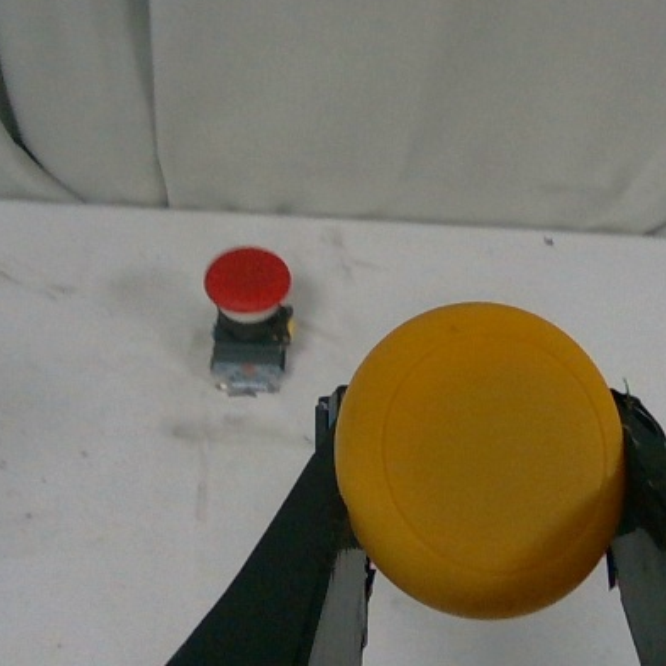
Operator: To land on the red button at (248, 280), should the yellow button at (482, 432) move up or down on screen?
Robot: up
Operator: Is the red button at (248, 280) under 6 cm wide?
Robot: yep
Operator: Quick one: is the yellow button at (482, 432) closer to the lens than the red button at (248, 280), or farther?
Robot: closer
